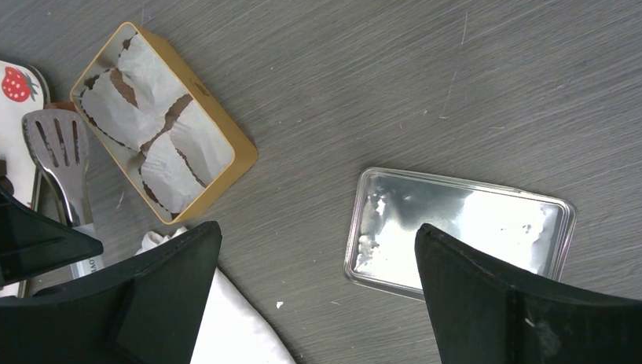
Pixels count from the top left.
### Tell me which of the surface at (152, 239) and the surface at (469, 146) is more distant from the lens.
surface at (152, 239)

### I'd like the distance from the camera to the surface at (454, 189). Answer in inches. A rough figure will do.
13

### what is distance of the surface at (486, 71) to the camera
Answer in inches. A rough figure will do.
12

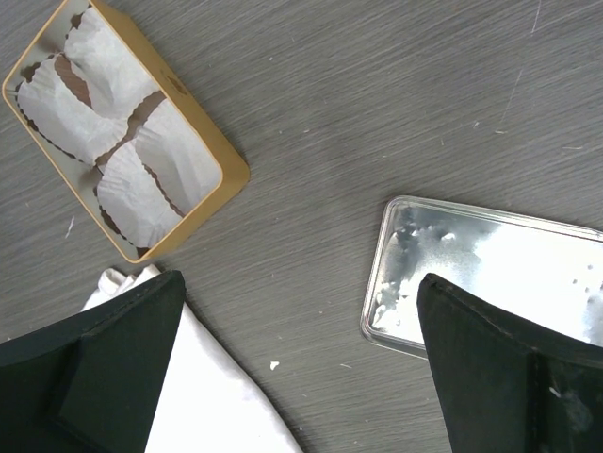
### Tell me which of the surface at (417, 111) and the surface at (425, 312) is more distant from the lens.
surface at (417, 111)

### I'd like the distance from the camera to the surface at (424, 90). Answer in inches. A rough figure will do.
12

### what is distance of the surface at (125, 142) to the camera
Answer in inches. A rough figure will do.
14

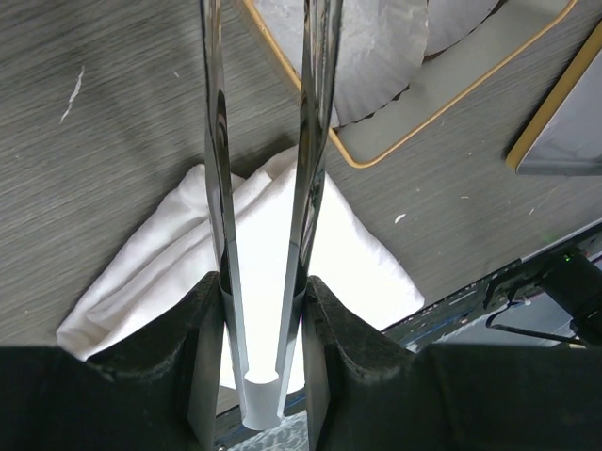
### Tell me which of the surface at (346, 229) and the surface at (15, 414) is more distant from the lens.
surface at (346, 229)

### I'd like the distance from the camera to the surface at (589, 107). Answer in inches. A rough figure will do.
13

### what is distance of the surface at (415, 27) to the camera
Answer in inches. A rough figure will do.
7

